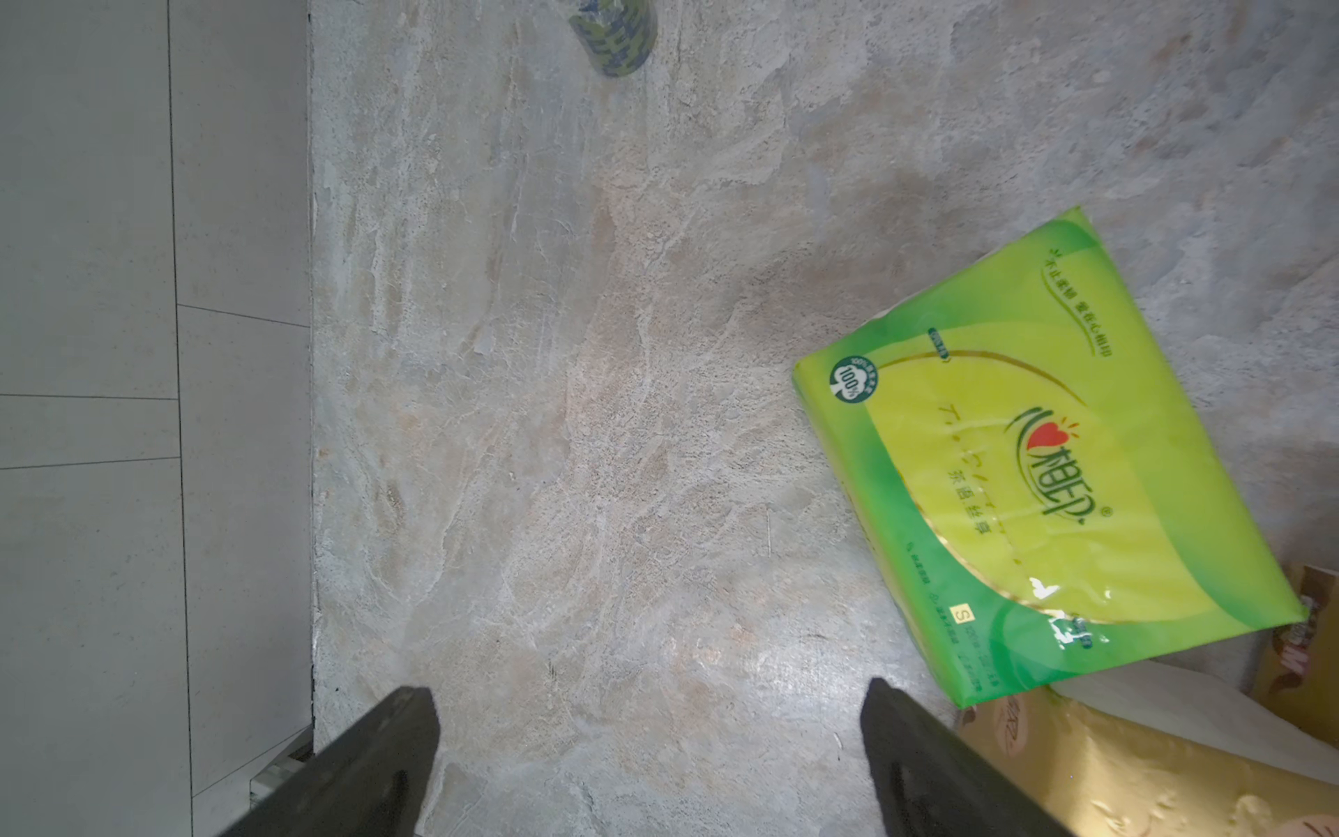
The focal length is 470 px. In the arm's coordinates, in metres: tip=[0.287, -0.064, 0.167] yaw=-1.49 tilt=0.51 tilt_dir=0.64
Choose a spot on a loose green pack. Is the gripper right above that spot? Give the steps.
Loose green pack: at (1050, 462)
Spot straight below the gripper: (738, 525)
Gap right in the picture ~ 0.105 m
Gap up in the picture ~ 0.040 m
Picture right, in the arm's axes = (cos(yaw), sin(yaw)) = (cos(-1.49), sin(-1.49)) = (0.081, -0.997)
Picture up, in the arm's axes = (-sin(yaw), cos(yaw)) = (0.997, 0.081)
Move = gap right * picture right + gap up * picture up = 0.105 * (0.081, -0.997) + 0.040 * (0.997, 0.081) = (0.048, -0.101) m
Goal = tip + move = (0.287, -0.064) + (0.048, -0.101) = (0.335, -0.165) m
Distance to move = sqrt(0.048**2 + (-0.101)**2) = 0.112 m
Lined up (within 0.02 m)? 0.112 >= 0.02, so no
